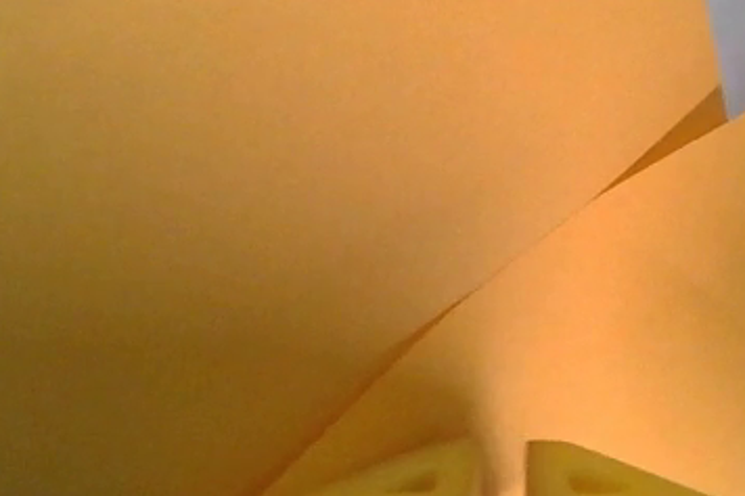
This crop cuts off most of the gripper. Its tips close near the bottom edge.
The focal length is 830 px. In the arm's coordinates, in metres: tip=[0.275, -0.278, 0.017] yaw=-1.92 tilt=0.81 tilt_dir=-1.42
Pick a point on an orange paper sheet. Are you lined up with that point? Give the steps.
Orange paper sheet: at (630, 340)
Spot straight below the gripper: (479, 469)
Error right in the image ≈ 0.027 m
Error up in the image ≈ 0.010 m
Image right, in the arm's axes = (cos(yaw), sin(yaw)) = (cos(-1.92), sin(-1.92)) = (-0.342, -0.940)
Image up, in the arm's axes = (-sin(yaw), cos(yaw)) = (0.940, -0.342)
Move = error right · image right + error up · image up = 0.027 · (-0.342, -0.940) + 0.010 · (0.940, -0.342) = (0.000, -0.029) m
Goal = tip + move = (0.275, -0.278) + (0.000, -0.029) = (0.275, -0.307) m
Distance to move = √(0.000² + (-0.029)²) = 0.029 m
Lined up (within 0.02 m)? 0.029 ≥ 0.02, so no
